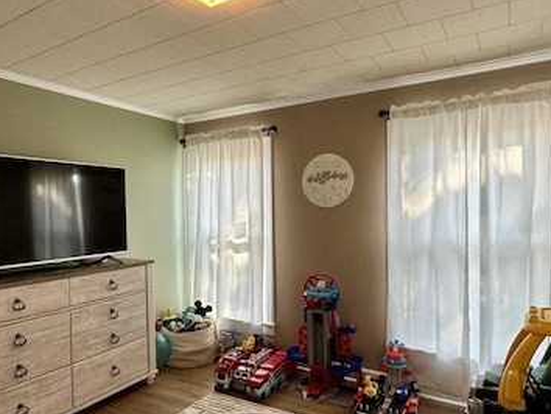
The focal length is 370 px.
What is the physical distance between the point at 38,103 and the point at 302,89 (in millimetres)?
2074

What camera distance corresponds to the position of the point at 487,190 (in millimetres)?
2670

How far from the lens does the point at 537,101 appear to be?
256cm

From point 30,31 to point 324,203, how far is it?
93.3 inches

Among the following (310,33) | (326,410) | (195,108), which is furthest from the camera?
(195,108)

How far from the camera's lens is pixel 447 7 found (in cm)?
192

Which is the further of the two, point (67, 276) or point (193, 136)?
point (193, 136)

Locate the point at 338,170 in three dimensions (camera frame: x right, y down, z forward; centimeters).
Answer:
(52, -30, 324)

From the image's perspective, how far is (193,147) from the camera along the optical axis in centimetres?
391

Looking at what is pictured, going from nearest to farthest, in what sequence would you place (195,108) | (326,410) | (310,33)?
(310,33), (326,410), (195,108)

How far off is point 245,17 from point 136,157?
205 cm

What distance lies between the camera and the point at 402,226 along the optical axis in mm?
2955

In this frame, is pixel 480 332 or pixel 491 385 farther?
pixel 480 332

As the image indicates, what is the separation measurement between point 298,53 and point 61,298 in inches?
87.3

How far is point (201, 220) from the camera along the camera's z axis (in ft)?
12.6

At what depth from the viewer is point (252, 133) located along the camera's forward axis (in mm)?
3592

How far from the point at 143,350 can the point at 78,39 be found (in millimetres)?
2299

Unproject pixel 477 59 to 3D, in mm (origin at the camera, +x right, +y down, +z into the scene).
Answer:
(1355, -993, 2663)

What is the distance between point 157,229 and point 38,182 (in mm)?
1376

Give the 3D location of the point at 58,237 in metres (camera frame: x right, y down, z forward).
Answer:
(-1.56, 0.22, 2.57)

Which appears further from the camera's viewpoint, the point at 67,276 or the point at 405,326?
the point at 405,326

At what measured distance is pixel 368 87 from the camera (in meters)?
3.11

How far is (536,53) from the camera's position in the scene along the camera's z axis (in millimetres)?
2575
